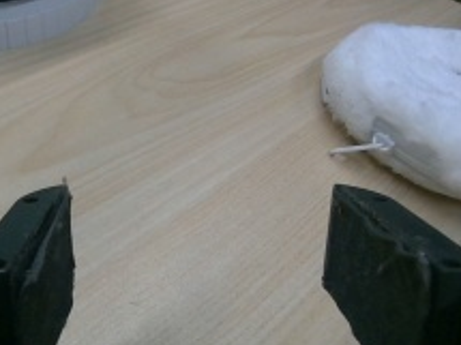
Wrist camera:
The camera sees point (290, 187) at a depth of 7.8in.
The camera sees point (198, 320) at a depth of 5.7in.
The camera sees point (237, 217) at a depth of 7.1in.
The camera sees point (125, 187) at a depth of 7.0in.
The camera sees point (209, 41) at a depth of 10.6in.
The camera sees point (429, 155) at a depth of 7.8in.
